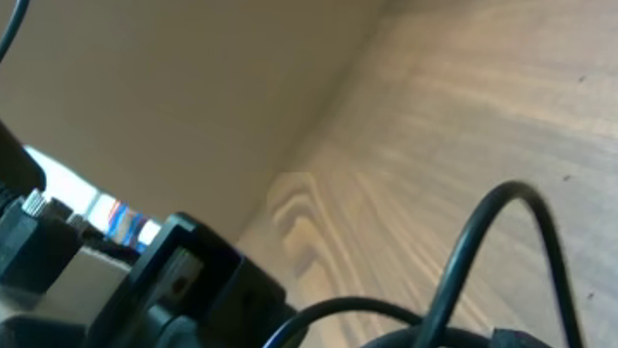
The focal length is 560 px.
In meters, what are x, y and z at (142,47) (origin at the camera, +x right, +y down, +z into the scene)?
(-0.275, -0.208, 0.888)

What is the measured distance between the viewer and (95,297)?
0.150 meters

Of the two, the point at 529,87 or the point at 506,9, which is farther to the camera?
the point at 506,9

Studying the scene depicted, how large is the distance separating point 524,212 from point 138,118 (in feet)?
2.249

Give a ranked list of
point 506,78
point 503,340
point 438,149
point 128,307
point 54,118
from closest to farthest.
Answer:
point 503,340 → point 128,307 → point 506,78 → point 438,149 → point 54,118

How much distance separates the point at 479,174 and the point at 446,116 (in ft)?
0.381

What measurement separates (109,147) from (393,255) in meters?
0.596

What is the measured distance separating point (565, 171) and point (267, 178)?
2.081 feet

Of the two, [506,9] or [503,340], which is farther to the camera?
[506,9]

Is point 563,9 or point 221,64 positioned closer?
point 563,9

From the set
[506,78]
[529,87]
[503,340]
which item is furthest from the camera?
[506,78]

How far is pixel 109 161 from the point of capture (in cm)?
93.9

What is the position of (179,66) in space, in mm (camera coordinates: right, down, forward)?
(-215, -178, 903)

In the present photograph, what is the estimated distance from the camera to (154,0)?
2.860 feet

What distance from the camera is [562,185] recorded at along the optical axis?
1.278ft

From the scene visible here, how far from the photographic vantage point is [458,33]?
64.3 centimetres

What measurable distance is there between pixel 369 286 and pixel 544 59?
0.251m

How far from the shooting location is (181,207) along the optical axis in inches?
38.41

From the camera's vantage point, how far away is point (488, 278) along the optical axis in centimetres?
40.5

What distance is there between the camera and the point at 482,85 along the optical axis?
54.1 centimetres

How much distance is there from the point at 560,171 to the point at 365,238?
9.11 inches

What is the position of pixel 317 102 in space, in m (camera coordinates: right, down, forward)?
(0.013, -0.122, 0.951)

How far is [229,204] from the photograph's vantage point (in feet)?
3.223
